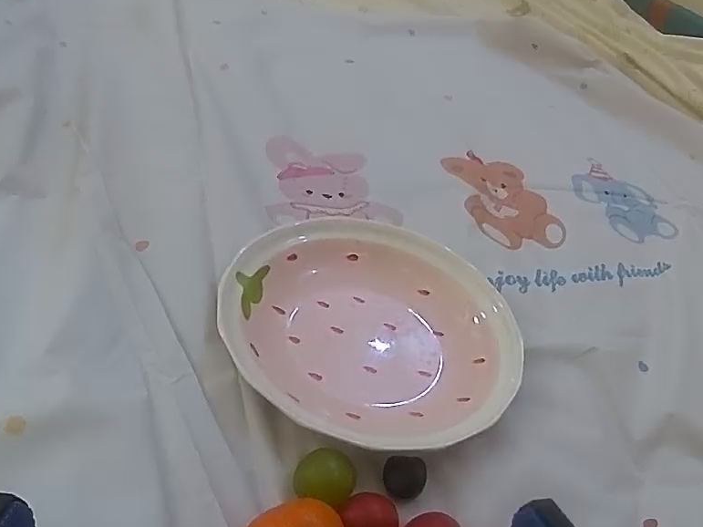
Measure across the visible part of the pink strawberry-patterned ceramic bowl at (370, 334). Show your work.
Real size ≈ 19.7 cm
Edge pixels: (220, 284), (518, 383)
Size in the image = √((518 − 220)² + (383 − 284)²) = 314 px
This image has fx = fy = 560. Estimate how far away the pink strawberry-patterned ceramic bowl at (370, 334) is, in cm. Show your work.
Distance = focal length × real size ÷ size in the image = 560 × 19.7 ÷ 314 = 35.1 cm
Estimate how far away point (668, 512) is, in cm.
27.8
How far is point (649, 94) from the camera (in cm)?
68.2
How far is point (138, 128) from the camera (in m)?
0.476
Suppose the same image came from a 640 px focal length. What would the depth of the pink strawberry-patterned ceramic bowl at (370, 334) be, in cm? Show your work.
Distance = focal length × real size ÷ size in the image = 640 × 19.7 ÷ 314 = 40.2 cm
